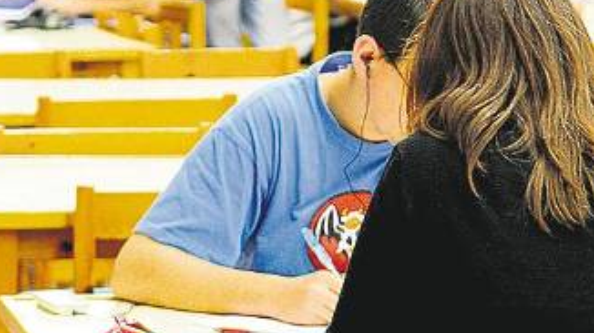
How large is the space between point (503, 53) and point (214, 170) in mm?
1128

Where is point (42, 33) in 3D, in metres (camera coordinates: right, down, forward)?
(-0.75, -0.39, 11.67)

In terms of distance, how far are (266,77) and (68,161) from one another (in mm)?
2583

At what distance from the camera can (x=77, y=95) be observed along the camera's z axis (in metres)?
8.60

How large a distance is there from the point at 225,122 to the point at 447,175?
49.3 inches

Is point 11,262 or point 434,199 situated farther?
point 11,262

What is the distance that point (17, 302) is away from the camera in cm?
480

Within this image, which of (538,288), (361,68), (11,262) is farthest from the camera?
(11,262)

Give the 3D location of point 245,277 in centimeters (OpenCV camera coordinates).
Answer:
(-6, 13, 452)

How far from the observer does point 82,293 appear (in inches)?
197

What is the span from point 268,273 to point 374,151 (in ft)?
0.65

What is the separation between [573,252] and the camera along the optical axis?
11.8 feet

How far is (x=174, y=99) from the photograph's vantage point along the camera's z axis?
785cm

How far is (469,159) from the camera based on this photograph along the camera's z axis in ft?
11.9

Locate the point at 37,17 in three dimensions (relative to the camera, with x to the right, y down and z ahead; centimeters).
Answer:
(-82, -47, 1250)

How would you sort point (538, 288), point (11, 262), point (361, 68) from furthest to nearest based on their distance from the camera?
1. point (11, 262)
2. point (361, 68)
3. point (538, 288)

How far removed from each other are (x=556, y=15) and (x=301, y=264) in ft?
3.89

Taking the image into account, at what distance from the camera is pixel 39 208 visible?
592cm

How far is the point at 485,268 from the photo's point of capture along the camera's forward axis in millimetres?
3575

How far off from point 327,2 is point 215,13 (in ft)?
5.25

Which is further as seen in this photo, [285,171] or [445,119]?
[285,171]

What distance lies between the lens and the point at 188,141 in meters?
6.81

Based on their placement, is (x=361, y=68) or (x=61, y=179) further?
(x=61, y=179)
